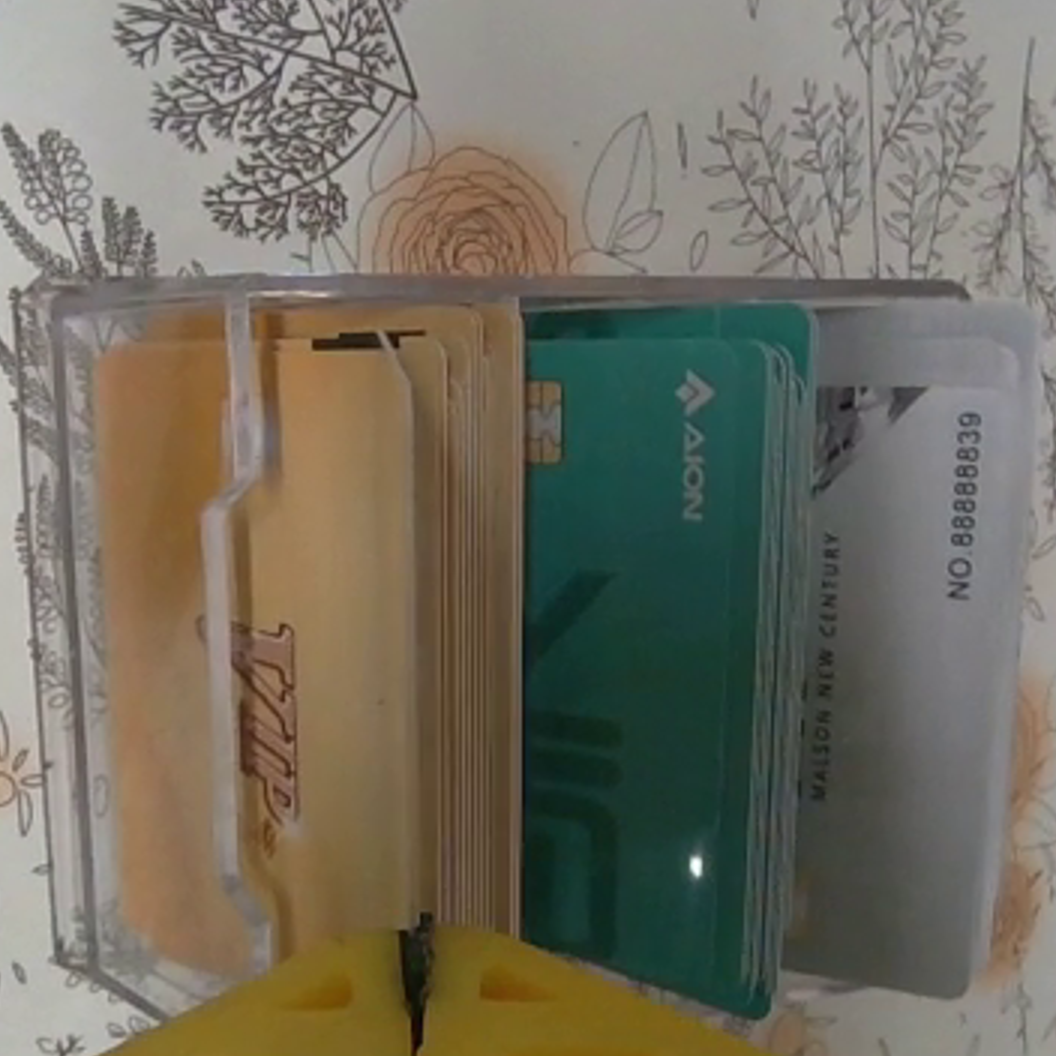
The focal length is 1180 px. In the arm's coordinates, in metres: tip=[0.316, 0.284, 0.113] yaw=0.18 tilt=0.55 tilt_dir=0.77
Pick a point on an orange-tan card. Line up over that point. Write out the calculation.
Orange-tan card: at (331, 610)
Where the gripper would land: (146, 741)
Gap right in the image ≈ 0.018 m
Gap up in the image ≈ 0.020 m
Image right, in the arm's axes = (cos(yaw), sin(yaw)) = (cos(0.18), sin(0.18)) = (0.984, 0.179)
Image up, in the arm's axes = (-sin(yaw), cos(yaw)) = (-0.179, 0.984)
Move = gap right · image right + gap up · image up = 0.018 · (0.984, 0.179) + 0.020 · (-0.179, 0.984) = (0.014, 0.023) m
Target = tip + move = (0.316, 0.284) + (0.014, 0.023) = (0.330, 0.307) m
Distance to move = √(0.014² + 0.023²) = 0.027 m
Already lined up (within 0.02 m)? 0.027 ≥ 0.02, so no
